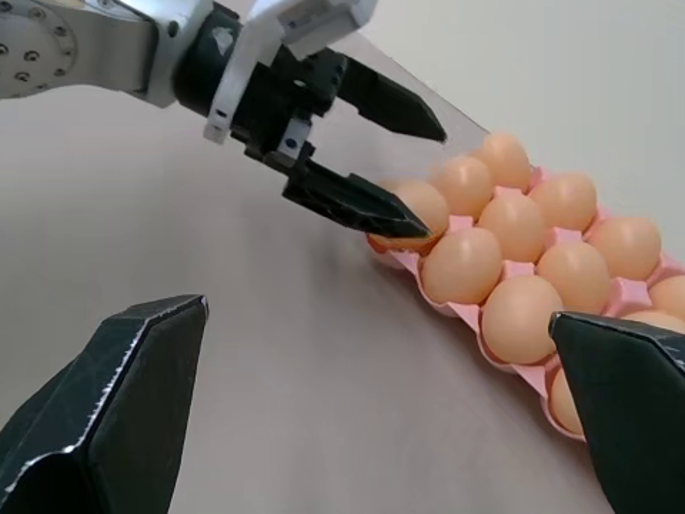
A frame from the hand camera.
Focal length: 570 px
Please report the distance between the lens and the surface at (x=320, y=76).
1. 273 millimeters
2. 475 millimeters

1.

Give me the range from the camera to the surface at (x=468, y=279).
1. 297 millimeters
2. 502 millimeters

1.

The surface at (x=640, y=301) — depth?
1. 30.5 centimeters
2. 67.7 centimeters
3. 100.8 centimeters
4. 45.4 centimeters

1.

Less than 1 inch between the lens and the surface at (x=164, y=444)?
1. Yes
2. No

2.

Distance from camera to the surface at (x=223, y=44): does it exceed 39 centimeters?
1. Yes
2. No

2.

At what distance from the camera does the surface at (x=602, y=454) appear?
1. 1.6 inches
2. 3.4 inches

2.

